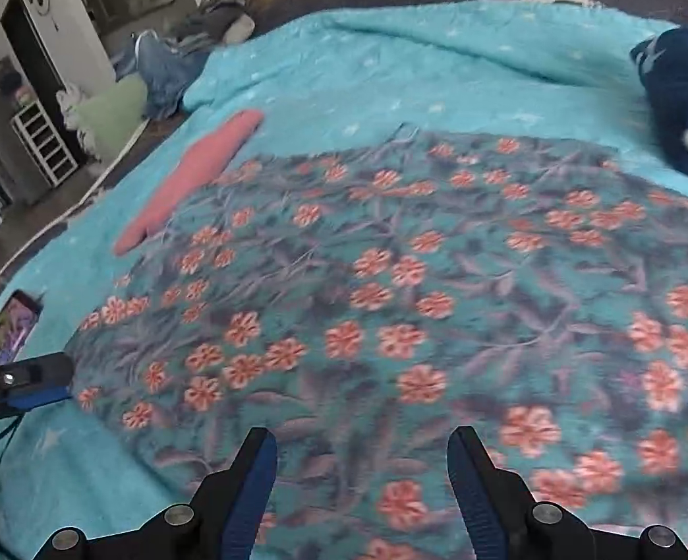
In this image, the depth of point [159, 322] is roughly 22.3 cm.
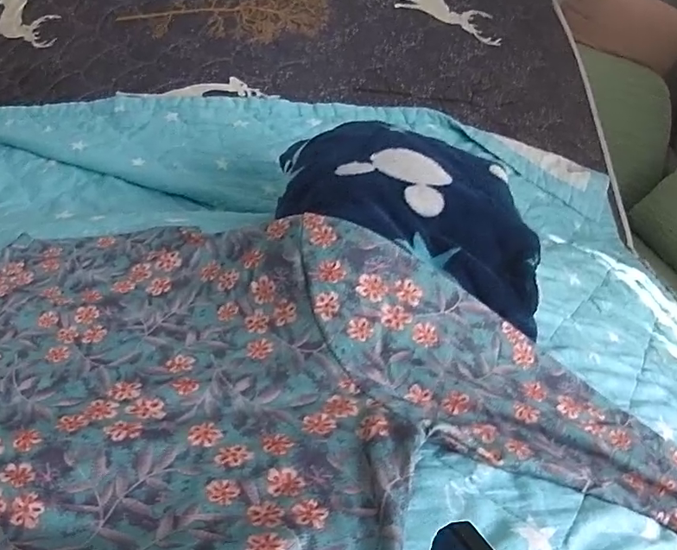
In this image, the depth of point [262, 343] is roughly 33.3 cm.
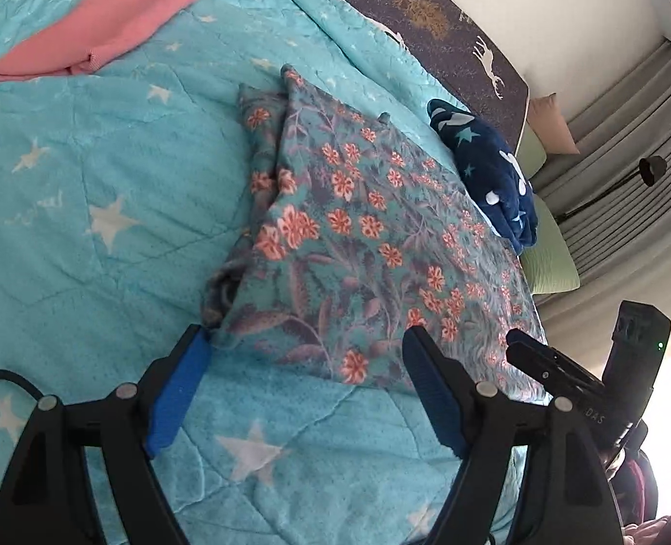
In this image, the depth of point [273, 90] is roughly 21.6 cm.
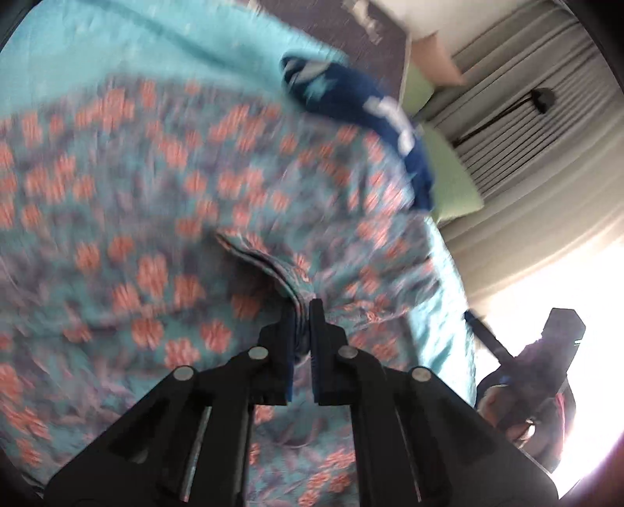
In this image, the depth of point [226, 343] is roughly 11.4 cm.
